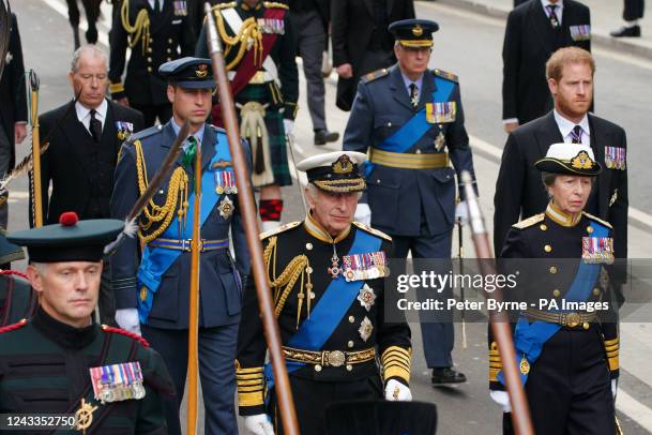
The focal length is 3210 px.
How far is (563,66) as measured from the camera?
17.0m

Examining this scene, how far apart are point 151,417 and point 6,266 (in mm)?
6166

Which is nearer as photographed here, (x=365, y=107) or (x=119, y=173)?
(x=119, y=173)

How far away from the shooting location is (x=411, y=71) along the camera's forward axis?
65.3ft

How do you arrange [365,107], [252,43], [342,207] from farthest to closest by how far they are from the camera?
[252,43], [365,107], [342,207]

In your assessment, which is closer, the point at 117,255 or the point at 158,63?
the point at 117,255

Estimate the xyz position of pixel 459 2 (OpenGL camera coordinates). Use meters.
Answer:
(2.14, 3.43, -51.34)

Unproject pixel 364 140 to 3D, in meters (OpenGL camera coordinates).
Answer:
(0.24, 0.48, -19.97)

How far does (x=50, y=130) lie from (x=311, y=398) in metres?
5.46

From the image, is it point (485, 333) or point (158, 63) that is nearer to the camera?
point (485, 333)

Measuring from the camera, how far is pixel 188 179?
16.1 m

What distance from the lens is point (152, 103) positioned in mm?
27140

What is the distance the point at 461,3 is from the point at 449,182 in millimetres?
31149

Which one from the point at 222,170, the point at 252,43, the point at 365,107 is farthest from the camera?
the point at 252,43

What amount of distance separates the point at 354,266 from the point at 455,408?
515 cm

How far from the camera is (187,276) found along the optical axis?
52.4 ft

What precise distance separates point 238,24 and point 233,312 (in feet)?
26.9

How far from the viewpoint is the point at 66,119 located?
19234mm

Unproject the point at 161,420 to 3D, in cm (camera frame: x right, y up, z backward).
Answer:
(-56, -69, -1091)

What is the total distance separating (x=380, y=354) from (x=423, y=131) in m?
5.96

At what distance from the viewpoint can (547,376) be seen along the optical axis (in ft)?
48.9

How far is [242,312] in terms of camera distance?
13633 millimetres

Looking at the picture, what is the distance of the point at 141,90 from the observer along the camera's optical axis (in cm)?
2717
